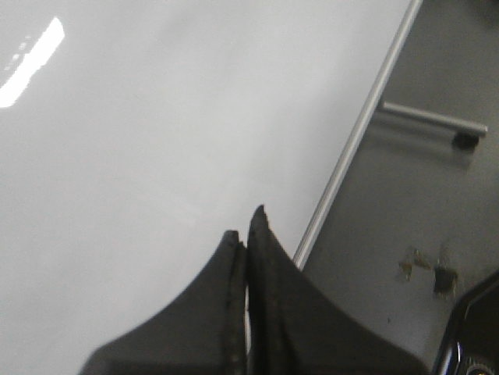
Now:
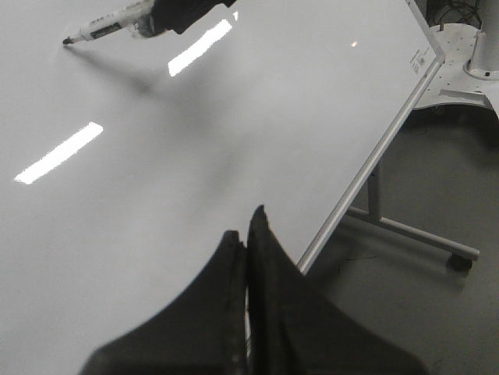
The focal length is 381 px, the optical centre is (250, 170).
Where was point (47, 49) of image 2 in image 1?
out of view
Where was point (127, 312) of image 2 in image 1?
[141, 313]
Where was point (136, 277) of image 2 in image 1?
[143, 274]
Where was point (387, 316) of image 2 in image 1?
[395, 202]
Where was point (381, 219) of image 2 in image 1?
[385, 105]
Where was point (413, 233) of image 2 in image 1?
[418, 117]
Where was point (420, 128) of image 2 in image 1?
out of view
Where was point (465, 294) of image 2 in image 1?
[471, 171]
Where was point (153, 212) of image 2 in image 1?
[145, 199]
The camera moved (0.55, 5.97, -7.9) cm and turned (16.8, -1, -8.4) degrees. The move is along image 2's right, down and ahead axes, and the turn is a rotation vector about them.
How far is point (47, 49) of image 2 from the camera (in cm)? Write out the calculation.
In image 1: out of view, so can't triangulate
Depth by eye: about 34.5 cm
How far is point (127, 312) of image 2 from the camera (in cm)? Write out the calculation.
In image 1: (141, 313)
Lens distortion: small
Corrected for the turn = (141, 313) rotated by (-16.8, 1, 8.4) degrees = (99, 437)
Parallax in y = 437 - 312 = 125 px
Pixels from centre = 437 - 170 = 267 px
Depth = (focal length * move down - pixels from centre * move ahead) / parallax = (381 * 5.97 - 267 * (-7.9)) / 125 = (2274.57 - (-2109.3)) / 125 = 4383.87 / 125 = 35.1 cm
